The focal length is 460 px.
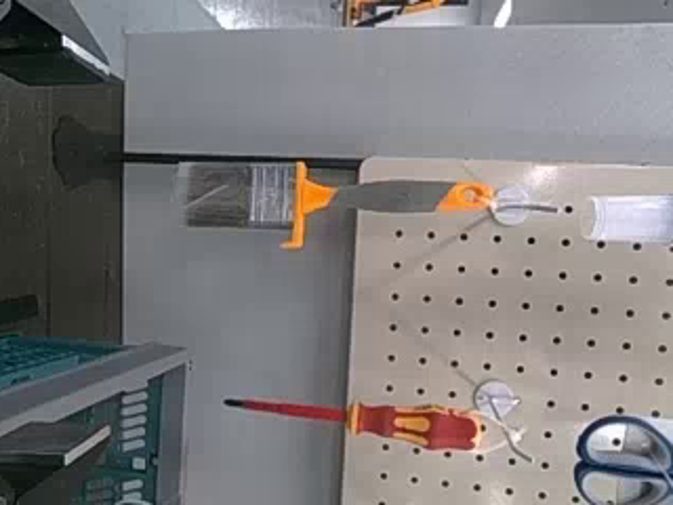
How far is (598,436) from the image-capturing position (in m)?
0.40

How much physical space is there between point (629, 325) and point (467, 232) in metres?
0.16

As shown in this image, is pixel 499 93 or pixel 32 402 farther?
pixel 499 93

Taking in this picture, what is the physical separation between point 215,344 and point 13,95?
0.29 meters

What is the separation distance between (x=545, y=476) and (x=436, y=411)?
15.9 cm

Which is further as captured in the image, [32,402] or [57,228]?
[57,228]

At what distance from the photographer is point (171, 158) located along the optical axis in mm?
457

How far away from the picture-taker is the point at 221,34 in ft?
1.51

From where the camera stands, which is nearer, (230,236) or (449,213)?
(449,213)

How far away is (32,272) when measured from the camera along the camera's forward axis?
383mm

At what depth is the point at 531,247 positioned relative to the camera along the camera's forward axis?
1.316 feet

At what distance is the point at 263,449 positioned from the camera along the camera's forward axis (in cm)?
48.7

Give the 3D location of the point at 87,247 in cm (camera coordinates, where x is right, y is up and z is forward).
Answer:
(-24.5, 0.5, 44.5)

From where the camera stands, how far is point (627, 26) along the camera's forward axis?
16.16 inches

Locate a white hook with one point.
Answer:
(510,205)

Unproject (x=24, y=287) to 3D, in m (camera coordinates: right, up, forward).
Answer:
(-0.261, -0.029, 0.376)

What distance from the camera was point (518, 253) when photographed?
403mm

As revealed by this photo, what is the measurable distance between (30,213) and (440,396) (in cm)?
39.2
